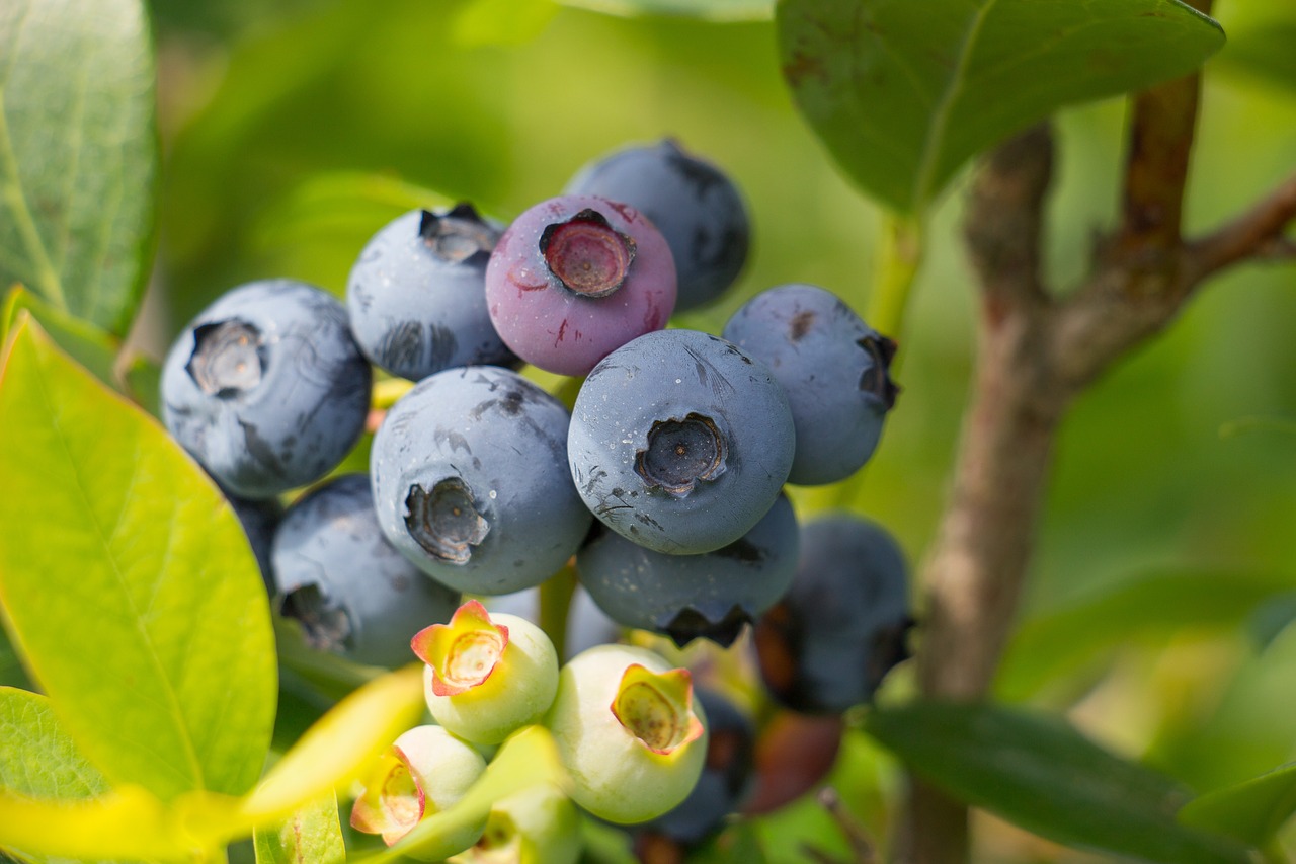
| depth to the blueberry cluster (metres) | 0.133 |
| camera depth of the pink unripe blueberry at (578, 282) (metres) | 0.133 |
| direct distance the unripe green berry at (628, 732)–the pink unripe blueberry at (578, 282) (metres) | 0.033 |
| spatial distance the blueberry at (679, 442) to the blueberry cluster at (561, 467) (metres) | 0.010 |
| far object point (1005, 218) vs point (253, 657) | point (1005, 218) |
